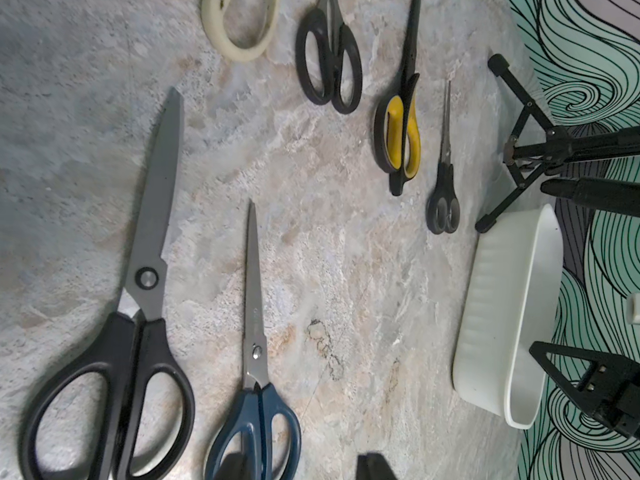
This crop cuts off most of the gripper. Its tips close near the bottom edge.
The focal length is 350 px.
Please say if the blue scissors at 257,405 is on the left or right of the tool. left
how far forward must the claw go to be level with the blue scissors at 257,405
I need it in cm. 8.7 cm
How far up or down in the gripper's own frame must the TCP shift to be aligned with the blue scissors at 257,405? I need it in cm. 6.7 cm down
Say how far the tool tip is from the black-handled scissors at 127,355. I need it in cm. 9.5 cm
